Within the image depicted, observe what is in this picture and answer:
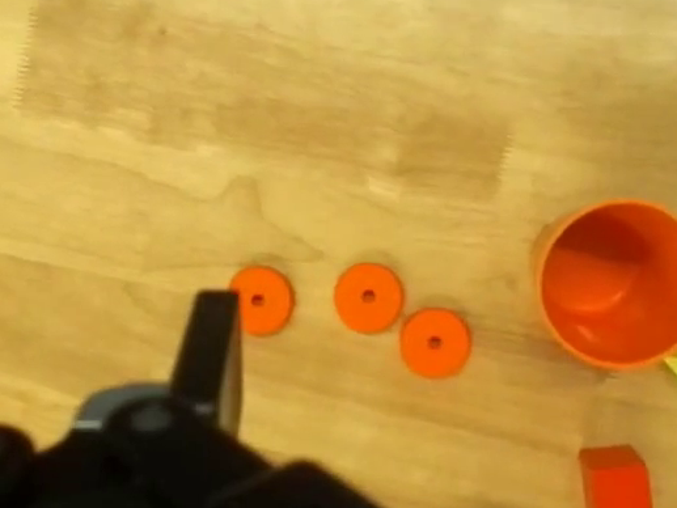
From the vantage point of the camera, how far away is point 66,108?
52.3 cm

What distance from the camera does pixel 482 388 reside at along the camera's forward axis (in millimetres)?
529

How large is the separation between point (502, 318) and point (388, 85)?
141mm

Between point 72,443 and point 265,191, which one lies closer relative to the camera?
point 72,443

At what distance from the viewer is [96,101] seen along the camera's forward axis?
522 millimetres

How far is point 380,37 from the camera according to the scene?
514 mm

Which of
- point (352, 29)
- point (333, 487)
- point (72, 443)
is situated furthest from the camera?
point (352, 29)

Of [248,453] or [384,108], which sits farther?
[384,108]

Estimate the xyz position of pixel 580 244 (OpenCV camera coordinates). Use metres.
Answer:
(0.129, -0.005, 0.515)

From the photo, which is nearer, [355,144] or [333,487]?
[333,487]

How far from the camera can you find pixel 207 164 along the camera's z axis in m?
0.523

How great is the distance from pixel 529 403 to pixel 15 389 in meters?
0.286

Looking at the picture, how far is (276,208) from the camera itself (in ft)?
1.720

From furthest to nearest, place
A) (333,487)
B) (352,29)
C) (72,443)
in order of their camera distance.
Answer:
(352,29) → (72,443) → (333,487)

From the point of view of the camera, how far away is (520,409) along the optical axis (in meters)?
0.530

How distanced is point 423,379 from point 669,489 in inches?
5.72

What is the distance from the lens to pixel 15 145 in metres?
0.526

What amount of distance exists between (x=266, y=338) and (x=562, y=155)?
0.619 ft

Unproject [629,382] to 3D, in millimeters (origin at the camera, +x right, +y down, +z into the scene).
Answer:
(157, 69, 526)

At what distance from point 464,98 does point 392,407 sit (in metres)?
0.173

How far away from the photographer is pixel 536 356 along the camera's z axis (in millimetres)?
527

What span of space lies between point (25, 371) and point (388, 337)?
0.668 feet

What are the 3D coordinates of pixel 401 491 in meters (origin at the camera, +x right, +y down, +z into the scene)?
(0.034, 0.131, 0.536)
